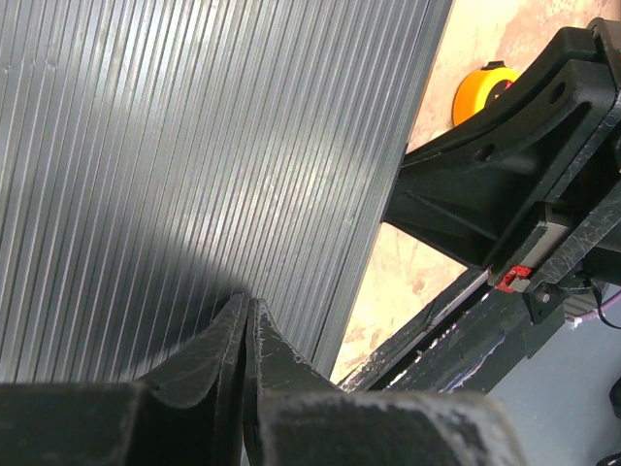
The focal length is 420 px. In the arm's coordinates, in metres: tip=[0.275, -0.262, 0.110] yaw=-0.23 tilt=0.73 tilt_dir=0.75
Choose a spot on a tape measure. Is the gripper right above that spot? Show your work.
Tape measure: at (486, 83)
Going straight down, the gripper lands at: (246, 301)
Offset right in the picture ≈ 0.221 m
Offset up in the picture ≈ 0.093 m
Picture right, in the arm's axes = (cos(yaw), sin(yaw)) = (cos(-0.23), sin(-0.23)) = (0.974, -0.228)
Picture up, in the arm's axes = (-sin(yaw), cos(yaw)) = (0.228, 0.974)
Move = offset right × picture right + offset up × picture up = 0.221 × (0.974, -0.228) + 0.093 × (0.228, 0.974) = (0.236, 0.040) m
Goal = tip + move = (0.275, -0.262) + (0.236, 0.040) = (0.511, -0.222) m
Length of the move = √(0.236² + 0.040²) = 0.239 m
Lined up (within 0.02 m)? 0.239 ≥ 0.02, so no
